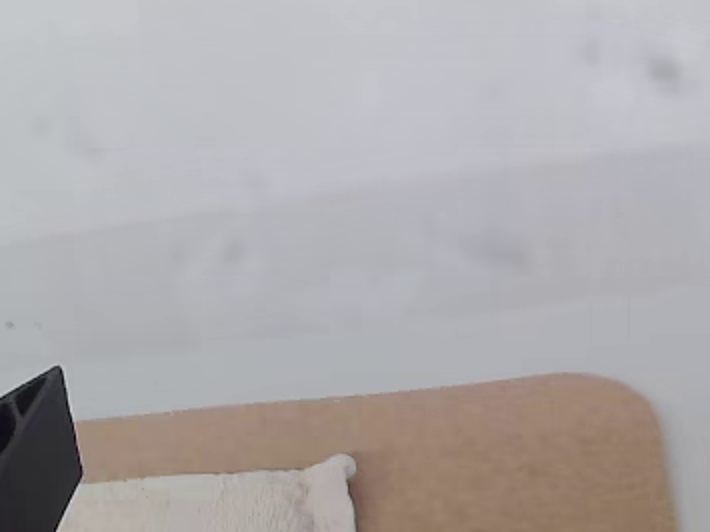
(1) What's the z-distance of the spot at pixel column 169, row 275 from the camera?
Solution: 866 millimeters.
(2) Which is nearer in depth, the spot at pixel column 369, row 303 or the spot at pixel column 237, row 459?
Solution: The spot at pixel column 237, row 459.
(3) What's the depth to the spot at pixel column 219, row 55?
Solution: 753 millimeters.
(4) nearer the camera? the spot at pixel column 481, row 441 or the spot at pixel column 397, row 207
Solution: The spot at pixel column 481, row 441.
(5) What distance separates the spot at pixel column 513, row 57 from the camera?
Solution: 728 millimeters.
